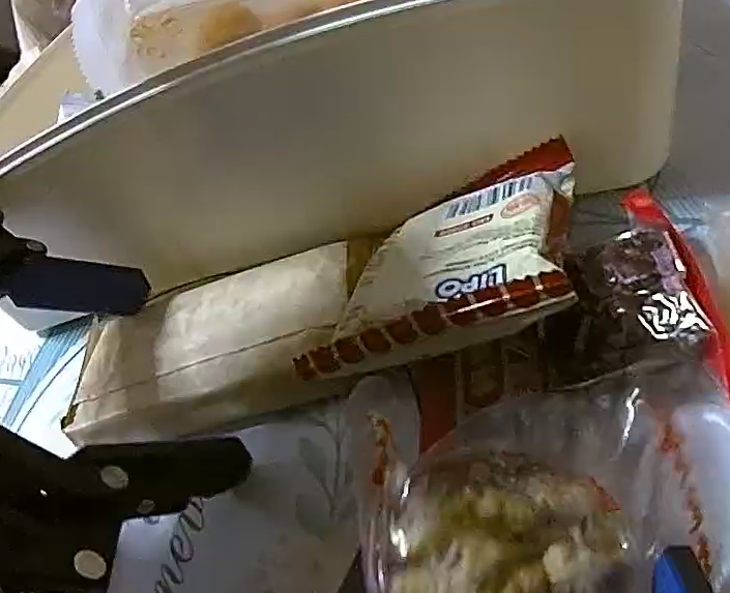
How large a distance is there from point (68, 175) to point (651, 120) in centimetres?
19.4

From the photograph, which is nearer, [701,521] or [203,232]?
[701,521]

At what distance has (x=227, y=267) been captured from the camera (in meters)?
0.240

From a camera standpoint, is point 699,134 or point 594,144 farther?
point 699,134

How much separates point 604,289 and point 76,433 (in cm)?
18.5

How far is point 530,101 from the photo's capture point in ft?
0.591

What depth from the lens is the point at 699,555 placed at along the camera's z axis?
0.122 metres

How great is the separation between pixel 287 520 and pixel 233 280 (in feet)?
0.305

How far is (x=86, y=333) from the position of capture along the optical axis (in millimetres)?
270

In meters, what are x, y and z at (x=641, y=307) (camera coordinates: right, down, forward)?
(0.067, 0.002, 0.145)

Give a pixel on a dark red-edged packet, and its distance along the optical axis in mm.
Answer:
[648, 304], 145 mm

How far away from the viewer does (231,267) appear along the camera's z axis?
240mm

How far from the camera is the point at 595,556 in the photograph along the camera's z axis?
0.096m

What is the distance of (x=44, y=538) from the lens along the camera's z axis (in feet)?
0.389

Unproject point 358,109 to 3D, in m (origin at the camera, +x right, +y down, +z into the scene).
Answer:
(-0.004, -0.056, 0.186)

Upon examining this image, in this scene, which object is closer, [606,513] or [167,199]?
[606,513]

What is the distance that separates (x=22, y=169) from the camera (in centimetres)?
20.2

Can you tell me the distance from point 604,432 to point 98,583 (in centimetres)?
12.5
